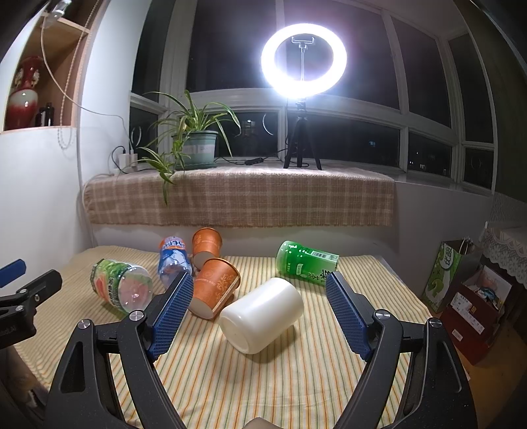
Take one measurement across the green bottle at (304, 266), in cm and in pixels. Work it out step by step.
Actual size ≈ 6.3 cm
Edges: (301, 280), (310, 248)
Size in pixels = √((310 - 301)² + (280 - 248)²) = 33 px
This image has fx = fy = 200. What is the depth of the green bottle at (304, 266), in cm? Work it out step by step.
Distance from the camera = focal length × actual size / size in pixels = 200 × 6.3 / 33 = 38.2 cm
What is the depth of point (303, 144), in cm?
54.8
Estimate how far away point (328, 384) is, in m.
0.169
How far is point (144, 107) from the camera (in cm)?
80.4
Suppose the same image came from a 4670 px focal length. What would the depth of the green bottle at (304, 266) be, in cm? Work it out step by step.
Distance from the camera = focal length × actual size / size in pixels = 4670 × 6.3 / 33 = 891.5 cm
